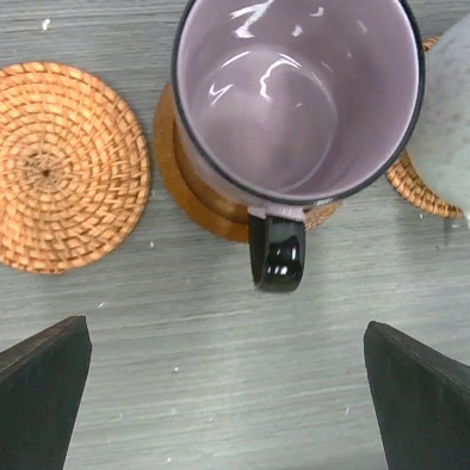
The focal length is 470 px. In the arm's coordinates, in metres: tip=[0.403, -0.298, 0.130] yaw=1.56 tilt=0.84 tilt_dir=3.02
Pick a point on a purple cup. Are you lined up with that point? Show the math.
Purple cup: pixel (297, 82)
Where the gripper would land if it went straight down: (203, 296)
Offset right in the picture ≈ 0.047 m
Offset up in the picture ≈ 0.112 m
Picture right, in the arm's axes = (cos(yaw), sin(yaw)) = (cos(1.56), sin(1.56)) = (0.011, 1.000)
Picture up, in the arm's axes = (-sin(yaw), cos(yaw)) = (-1.000, 0.011)
Move = offset right * picture right + offset up * picture up = 0.047 * (0.011, 1.000) + 0.112 * (-1.000, 0.011) = (-0.111, 0.048) m
Goal = tip + move = (0.403, -0.298) + (-0.111, 0.048) = (0.292, -0.250) m
Length of the move = sqrt((-0.111)^2 + 0.048^2) = 0.121 m
Lined up (within 0.02 m)? 0.121 >= 0.02, so no
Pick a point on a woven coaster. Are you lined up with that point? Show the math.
Woven coaster: pixel (43, 166)
Where the gripper would land if it went straight down: (203, 296)
Offset right in the picture ≈ -0.083 m
Offset up in the picture ≈ 0.067 m
Picture right, in the arm's axes = (cos(yaw), sin(yaw)) = (cos(1.56), sin(1.56)) = (0.011, 1.000)
Picture up, in the arm's axes = (-sin(yaw), cos(yaw)) = (-1.000, 0.011)
Move = offset right * picture right + offset up * picture up = -0.083 * (0.011, 1.000) + 0.067 * (-1.000, 0.011) = (-0.068, -0.082) m
Goal = tip + move = (0.403, -0.298) + (-0.068, -0.082) = (0.335, -0.380) m
Length of the move = sqrt((-0.068)^2 + (-0.082)^2) = 0.107 m
Lined up (within 0.02 m)? 0.107 >= 0.02, so no
